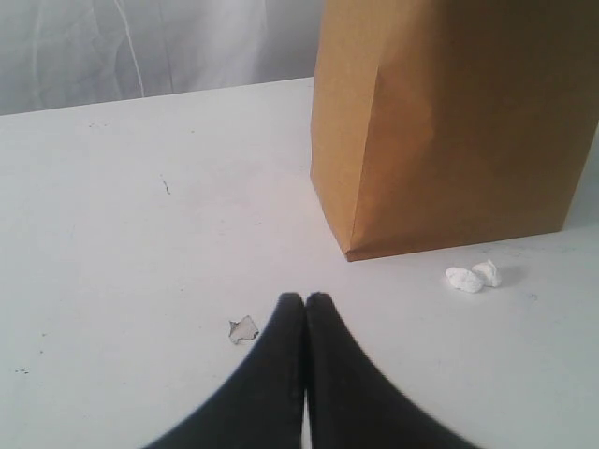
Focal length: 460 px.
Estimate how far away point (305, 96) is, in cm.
70.3
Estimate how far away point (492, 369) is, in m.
0.305
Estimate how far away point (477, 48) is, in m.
0.291
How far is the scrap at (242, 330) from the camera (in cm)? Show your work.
Actual size ~ 2.0 cm
Endpoints: (229, 335), (255, 326)
Apparent size = sqrt((255 - 229)**2 + (335 - 326)**2) = 28 px
Depth = focal length * actual size / apparent size = 460 * 2.0 / 28 = 32.9 cm
